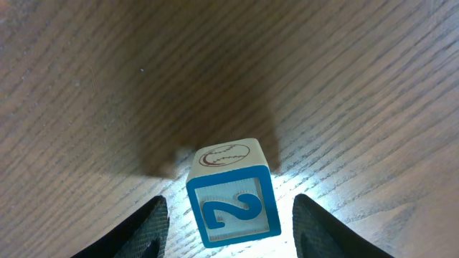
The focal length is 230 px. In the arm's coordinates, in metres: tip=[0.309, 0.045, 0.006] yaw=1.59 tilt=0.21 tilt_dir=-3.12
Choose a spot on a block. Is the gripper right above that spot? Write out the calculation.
Block: at (228, 180)
Going straight down, the gripper lands at: (226, 213)
Gap right in the image ≈ 0.000 m
Gap up in the image ≈ 0.021 m
Image right, in the arm's axes = (cos(yaw), sin(yaw)) = (cos(1.59), sin(1.59)) = (-0.019, 1.000)
Image up, in the arm's axes = (-sin(yaw), cos(yaw)) = (-1.000, -0.019)
Move = gap right × image right + gap up × image up = 0.000 × (-0.019, 1.000) + 0.021 × (-1.000, -0.019) = (-0.021, 0.000) m
New position = tip + move = (0.309, 0.045) + (-0.021, 0.000) = (0.288, 0.045) m
Distance to move = √((-0.021)² + 0.000²) = 0.021 m
Lined up (within 0.02 m)? 0.021 ≥ 0.02, so no
